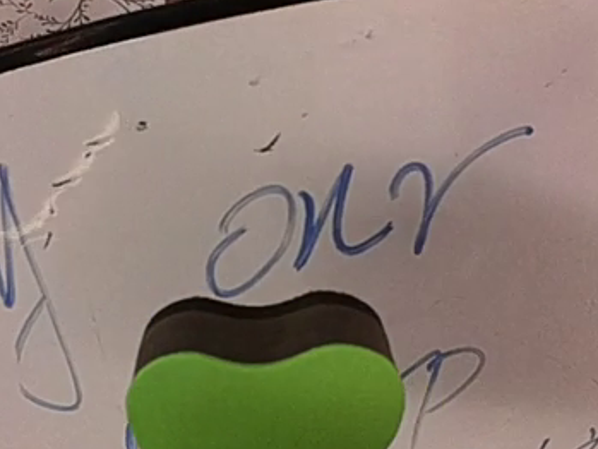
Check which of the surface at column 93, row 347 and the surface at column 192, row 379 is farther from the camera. The surface at column 93, row 347.
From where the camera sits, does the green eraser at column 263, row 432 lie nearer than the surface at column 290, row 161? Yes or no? Yes.
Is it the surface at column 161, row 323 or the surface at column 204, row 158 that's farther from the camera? The surface at column 204, row 158.
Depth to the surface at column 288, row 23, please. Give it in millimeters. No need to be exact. 123 mm.
